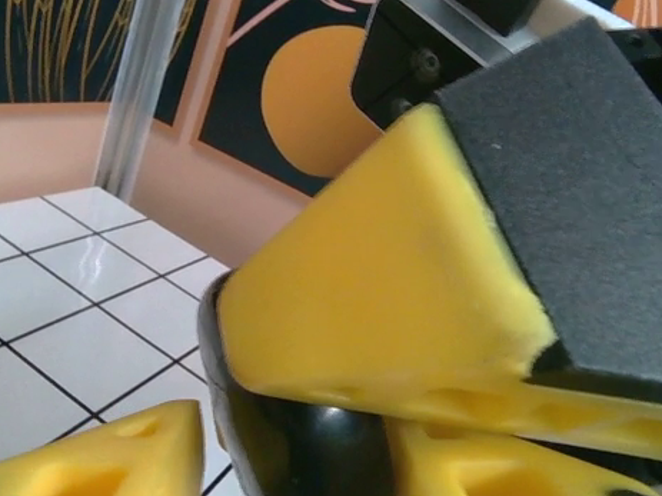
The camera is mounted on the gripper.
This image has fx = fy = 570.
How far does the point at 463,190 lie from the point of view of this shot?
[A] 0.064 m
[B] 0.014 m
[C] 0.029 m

A

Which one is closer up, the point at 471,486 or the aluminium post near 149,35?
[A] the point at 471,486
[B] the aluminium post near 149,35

A

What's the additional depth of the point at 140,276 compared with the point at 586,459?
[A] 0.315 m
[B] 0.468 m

B

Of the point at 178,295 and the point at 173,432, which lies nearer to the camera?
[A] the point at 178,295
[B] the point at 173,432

B

